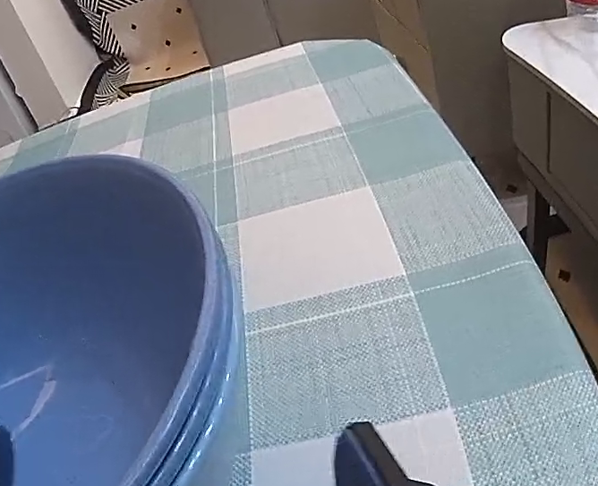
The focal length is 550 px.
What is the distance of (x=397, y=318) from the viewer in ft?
0.747

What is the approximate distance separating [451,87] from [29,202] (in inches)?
28.04

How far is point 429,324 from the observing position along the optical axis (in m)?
0.221

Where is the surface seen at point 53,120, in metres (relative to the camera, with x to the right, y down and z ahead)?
(-0.778, -0.415, 1.628)

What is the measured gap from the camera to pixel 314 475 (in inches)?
7.11

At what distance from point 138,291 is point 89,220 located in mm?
31

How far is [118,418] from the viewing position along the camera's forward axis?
0.177 m

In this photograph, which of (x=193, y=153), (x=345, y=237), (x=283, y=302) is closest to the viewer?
(x=283, y=302)

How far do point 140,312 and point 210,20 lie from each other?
48.64 inches

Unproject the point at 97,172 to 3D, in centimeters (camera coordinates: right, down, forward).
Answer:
(-6.6, -2.4, 17.3)

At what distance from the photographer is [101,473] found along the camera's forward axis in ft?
0.541

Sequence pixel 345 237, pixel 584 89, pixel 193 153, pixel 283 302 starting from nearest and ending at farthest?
pixel 283 302
pixel 345 237
pixel 193 153
pixel 584 89

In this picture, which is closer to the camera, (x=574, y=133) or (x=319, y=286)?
(x=319, y=286)

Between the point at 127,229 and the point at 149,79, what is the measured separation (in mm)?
1856

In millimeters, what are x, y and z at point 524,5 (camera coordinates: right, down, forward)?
(338, -337, 691)

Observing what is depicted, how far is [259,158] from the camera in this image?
13.92 inches

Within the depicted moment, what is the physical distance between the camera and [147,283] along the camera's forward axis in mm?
174

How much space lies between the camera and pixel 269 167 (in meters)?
0.342

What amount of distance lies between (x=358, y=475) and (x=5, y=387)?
0.505 feet

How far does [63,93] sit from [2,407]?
5.376 ft

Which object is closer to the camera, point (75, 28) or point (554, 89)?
point (554, 89)

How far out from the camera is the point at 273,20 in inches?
50.55

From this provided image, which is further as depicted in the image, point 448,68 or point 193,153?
point 448,68
